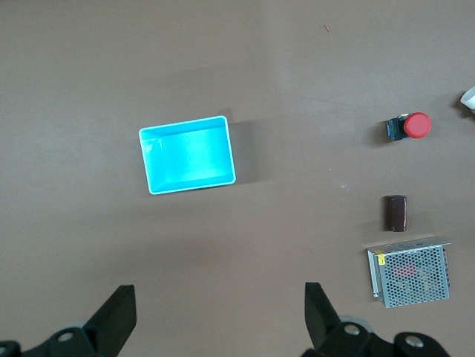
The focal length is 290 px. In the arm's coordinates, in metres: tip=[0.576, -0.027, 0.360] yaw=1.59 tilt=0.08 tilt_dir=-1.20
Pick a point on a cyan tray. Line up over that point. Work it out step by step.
Cyan tray: pixel (186, 155)
Where the gripper would land: (249, 192)
Offset right in the image ≈ -0.114 m
Offset up in the image ≈ 0.069 m
Image right, in the arm's axes = (cos(yaw), sin(yaw)) = (cos(1.59), sin(1.59)) = (-0.019, 1.000)
Image up, in the arm's axes = (-sin(yaw), cos(yaw)) = (-1.000, -0.019)
Move = offset right * image right + offset up * image up = -0.114 * (-0.019, 1.000) + 0.069 * (-1.000, -0.019) = (-0.067, -0.115) m
Goal = tip + move = (0.576, -0.027) + (-0.067, -0.115) = (0.509, -0.142) m
Distance to move = sqrt((-0.067)^2 + (-0.115)^2) = 0.133 m
Lined up already (within 0.02 m)? 0.133 >= 0.02, so no
